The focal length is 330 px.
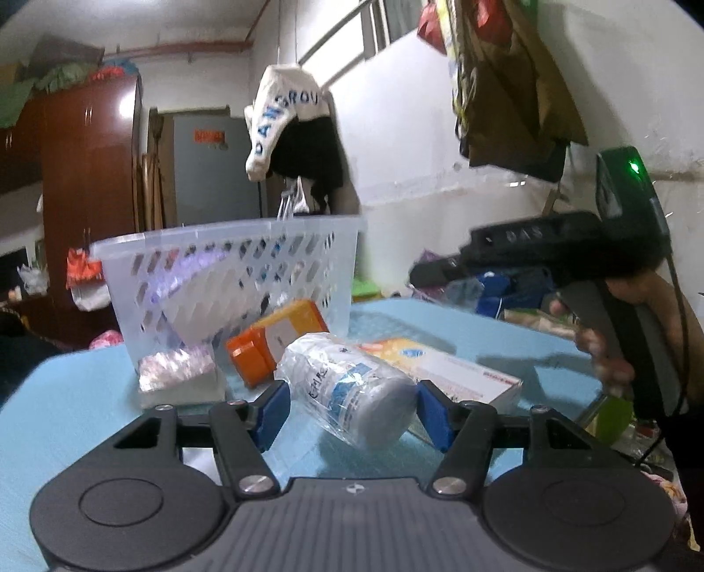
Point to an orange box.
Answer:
(276, 341)

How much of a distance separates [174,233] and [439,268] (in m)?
0.210

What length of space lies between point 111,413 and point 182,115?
9.841 feet

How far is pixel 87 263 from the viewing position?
5.693ft

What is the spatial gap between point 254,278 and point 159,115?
3.103 meters

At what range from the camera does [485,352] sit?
301 mm

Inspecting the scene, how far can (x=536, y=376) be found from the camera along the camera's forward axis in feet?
0.789

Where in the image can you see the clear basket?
(229,273)

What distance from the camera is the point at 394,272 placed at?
1.312 metres

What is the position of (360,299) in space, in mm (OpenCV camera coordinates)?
(33, -55, 1326)

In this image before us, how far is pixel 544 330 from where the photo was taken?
0.491 meters

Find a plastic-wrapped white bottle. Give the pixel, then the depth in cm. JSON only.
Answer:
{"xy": [347, 389], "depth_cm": 13.7}

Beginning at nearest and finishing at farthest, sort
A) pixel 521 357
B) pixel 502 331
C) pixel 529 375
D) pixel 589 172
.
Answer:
pixel 529 375, pixel 521 357, pixel 502 331, pixel 589 172

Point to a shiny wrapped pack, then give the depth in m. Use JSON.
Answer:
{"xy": [175, 367], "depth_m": 0.218}

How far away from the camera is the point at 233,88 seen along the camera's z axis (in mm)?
2504

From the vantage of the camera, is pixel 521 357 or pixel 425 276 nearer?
pixel 425 276

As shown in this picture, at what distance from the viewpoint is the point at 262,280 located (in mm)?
295

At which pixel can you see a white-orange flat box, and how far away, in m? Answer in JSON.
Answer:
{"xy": [445, 372], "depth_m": 0.207}

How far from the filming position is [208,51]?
86.55 inches

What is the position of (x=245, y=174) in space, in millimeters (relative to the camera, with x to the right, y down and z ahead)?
(-933, -1218, 2593)

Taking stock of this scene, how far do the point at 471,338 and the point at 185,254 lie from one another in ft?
0.977

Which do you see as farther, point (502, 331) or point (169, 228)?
point (169, 228)
